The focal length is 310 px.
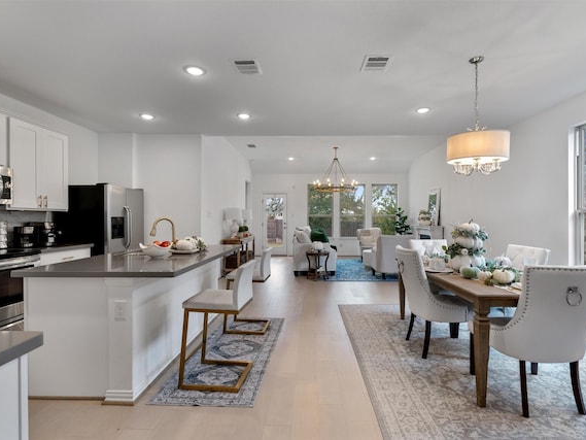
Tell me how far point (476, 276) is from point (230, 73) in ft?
9.46

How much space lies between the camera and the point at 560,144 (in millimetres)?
3844

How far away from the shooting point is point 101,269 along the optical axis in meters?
2.20

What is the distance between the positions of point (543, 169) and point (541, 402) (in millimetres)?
3270

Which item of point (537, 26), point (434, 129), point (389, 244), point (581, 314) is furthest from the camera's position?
point (389, 244)

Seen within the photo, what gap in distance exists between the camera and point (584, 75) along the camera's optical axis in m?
3.01

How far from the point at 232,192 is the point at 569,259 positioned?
642cm

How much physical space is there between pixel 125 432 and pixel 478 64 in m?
3.85

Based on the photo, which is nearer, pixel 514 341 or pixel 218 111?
pixel 514 341

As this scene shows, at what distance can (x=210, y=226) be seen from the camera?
5.97 metres

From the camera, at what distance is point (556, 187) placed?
12.8 ft

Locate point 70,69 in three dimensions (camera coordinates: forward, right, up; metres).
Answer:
(3.01, -2.08, 1.41)

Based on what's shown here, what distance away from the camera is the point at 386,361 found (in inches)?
108

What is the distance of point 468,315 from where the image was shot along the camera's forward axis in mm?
2690

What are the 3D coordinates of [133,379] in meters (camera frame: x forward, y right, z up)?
(2.18, -1.09, -1.09)

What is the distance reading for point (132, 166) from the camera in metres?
5.33

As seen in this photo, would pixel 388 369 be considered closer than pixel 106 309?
No

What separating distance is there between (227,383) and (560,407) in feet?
7.61

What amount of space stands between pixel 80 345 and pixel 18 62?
8.45ft

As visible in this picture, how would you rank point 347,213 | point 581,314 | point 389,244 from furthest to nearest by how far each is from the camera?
point 347,213
point 389,244
point 581,314

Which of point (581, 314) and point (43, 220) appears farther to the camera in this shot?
point (43, 220)

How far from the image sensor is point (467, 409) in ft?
6.72

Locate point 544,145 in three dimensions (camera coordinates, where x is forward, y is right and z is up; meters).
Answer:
(4.10, 3.39, 1.00)
